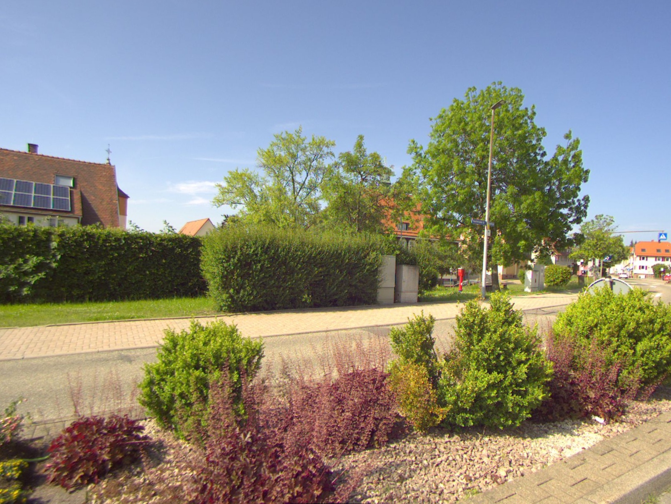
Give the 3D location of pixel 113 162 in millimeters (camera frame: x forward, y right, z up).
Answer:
(32692, -17690, 6809)

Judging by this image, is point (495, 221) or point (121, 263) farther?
point (495, 221)

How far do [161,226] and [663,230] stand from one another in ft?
187

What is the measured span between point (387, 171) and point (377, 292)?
377cm

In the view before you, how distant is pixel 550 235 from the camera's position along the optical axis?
77.8ft

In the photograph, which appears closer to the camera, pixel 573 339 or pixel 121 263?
pixel 573 339

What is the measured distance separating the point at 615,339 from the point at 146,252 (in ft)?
42.1

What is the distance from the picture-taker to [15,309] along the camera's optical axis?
367 inches

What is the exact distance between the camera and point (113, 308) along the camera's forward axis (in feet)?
33.1

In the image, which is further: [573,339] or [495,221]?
[495,221]

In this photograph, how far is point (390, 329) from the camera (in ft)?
30.0

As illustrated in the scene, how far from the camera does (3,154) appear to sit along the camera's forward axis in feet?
92.7

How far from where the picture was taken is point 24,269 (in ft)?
38.0

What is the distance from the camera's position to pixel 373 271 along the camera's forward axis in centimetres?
1275

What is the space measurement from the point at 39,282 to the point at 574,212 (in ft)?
83.7

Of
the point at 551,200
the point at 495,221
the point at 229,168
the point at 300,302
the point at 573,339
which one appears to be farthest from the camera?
the point at 229,168

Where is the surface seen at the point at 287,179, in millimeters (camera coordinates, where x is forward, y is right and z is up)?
(45777, -5401, 7731)

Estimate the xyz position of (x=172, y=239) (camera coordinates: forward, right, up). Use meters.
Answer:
(13.73, -5.46, 0.41)

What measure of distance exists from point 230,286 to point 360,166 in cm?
583

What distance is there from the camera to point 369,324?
32.3ft

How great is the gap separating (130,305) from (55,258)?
127 inches

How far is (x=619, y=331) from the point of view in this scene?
14.0ft

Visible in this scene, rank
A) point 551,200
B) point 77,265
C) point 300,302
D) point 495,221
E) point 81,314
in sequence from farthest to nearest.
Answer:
point 551,200, point 495,221, point 77,265, point 300,302, point 81,314
